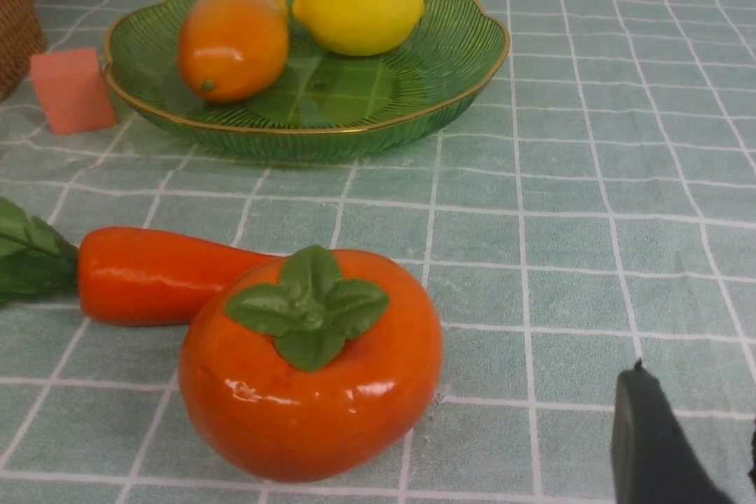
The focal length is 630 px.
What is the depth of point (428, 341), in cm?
22.0
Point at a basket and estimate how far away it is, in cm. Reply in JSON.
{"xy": [23, 39], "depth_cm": 43.1}
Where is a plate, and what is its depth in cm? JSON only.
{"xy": [346, 107], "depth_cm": 41.6}
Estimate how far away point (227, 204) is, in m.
0.338
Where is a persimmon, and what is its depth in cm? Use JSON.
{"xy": [309, 365], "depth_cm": 19.5}
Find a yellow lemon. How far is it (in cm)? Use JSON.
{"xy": [359, 26], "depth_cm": 43.5}
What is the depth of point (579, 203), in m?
0.354
